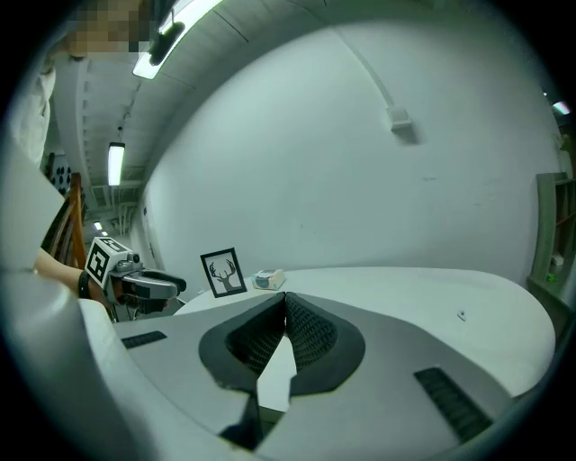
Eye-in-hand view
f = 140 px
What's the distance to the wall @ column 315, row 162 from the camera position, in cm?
56.5 cm
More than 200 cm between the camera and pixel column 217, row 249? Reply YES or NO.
NO
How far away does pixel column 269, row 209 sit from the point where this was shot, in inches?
27.8 in
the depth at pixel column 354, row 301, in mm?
353 mm
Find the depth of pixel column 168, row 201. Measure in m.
1.312 m
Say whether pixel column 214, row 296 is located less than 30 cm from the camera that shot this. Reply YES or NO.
NO
